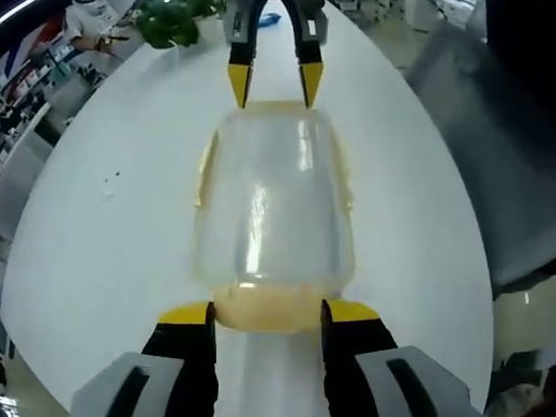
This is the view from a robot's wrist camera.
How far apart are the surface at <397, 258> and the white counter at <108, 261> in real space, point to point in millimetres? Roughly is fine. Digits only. 397
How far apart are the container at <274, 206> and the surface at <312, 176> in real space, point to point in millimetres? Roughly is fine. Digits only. 48
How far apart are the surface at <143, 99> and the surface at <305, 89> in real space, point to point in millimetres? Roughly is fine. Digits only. 547
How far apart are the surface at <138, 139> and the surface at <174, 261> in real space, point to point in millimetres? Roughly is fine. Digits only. 305
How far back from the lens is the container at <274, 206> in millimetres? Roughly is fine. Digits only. 216
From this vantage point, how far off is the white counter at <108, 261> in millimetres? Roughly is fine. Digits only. 272
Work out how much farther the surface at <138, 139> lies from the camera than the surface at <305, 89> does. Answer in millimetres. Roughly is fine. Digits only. 202
